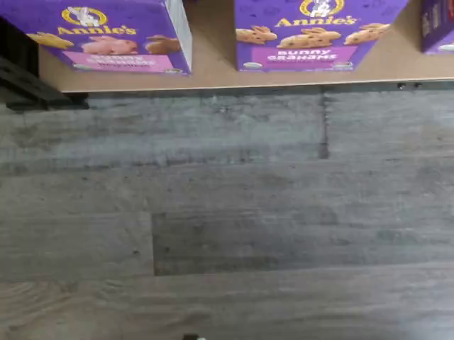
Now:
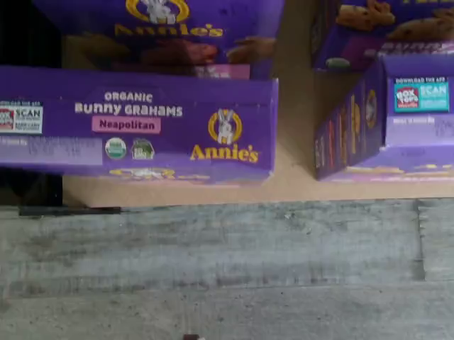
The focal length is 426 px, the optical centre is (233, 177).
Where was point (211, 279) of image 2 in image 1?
[162, 160]
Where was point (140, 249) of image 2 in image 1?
[105, 137]
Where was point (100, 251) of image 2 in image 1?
[72, 139]
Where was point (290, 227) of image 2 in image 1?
[225, 119]
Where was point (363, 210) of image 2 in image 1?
[282, 105]
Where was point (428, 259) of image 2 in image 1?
[331, 142]
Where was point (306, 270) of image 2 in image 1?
[237, 152]
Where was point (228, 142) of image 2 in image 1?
out of view
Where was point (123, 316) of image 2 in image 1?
[91, 189]
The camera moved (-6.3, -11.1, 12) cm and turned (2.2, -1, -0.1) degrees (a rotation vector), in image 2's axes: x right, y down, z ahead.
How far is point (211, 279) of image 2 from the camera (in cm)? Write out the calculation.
Same point in image 1: (162, 160)
Lens distortion: small
Corrected for the turn = (162, 160) rotated by (-2.2, 1, 0.1) degrees = (170, 176)
Parallax in y = 176 - 279 = -103 px
Pixels from centre = 176 - 177 = -1 px
Depth = (focal length * move down - pixels from centre * move ahead) / parallax = (426 * (-11.1) - (-1) * 12) / (-103) = (-4728.6 - (-12)) / (-103) = -4716.6 / (-103) = 45.8 cm
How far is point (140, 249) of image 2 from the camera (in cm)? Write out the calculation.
Same point in image 1: (105, 137)
Lens distortion: small
Corrected for the turn = (105, 137) rotated by (-2.2, 1, 0.1) degrees = (113, 153)
Parallax in y = 153 - 249 = -96 px
Pixels from centre = 153 - 177 = -24 px
Depth = (focal length * move down - pixels from centre * move ahead) / parallax = (426 * (-11.1) - (-24) * 12) / (-96) = (-4728.6 - (-288)) / (-96) = -4440.6 / (-96) = 46.3 cm
